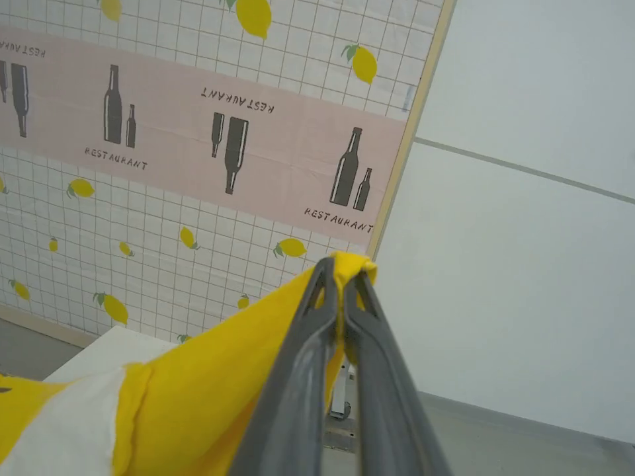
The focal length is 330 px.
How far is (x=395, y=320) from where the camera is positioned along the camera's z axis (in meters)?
1.041

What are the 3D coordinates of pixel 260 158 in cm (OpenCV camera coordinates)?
(-13.2, -18.8, 77.1)

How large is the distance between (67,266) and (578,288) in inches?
59.35

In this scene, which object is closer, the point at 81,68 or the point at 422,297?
the point at 81,68

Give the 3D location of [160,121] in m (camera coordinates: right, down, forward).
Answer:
(-0.374, -0.279, 0.780)

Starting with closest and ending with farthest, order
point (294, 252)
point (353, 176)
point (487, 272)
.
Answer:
point (353, 176) < point (294, 252) < point (487, 272)

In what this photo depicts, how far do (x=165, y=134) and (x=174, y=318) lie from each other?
1.700 ft

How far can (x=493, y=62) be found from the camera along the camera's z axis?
77.8 cm

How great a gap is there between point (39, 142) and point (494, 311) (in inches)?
53.84

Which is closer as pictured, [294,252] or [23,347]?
[294,252]

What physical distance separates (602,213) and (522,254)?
23.3cm

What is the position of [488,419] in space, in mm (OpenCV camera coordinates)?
(604, 641, 1110)

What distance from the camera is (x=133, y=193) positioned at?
0.850 metres

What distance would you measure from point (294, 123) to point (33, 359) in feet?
3.477

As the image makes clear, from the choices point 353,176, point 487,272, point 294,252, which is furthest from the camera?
point 487,272

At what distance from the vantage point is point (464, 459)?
988 mm

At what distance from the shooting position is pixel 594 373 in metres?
0.992

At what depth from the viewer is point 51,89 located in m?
0.795

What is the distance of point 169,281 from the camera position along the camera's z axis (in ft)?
3.015

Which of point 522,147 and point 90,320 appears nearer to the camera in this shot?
point 522,147

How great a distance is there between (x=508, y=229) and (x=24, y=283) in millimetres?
1471

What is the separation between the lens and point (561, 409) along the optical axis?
3.445ft

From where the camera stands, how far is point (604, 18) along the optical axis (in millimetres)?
709
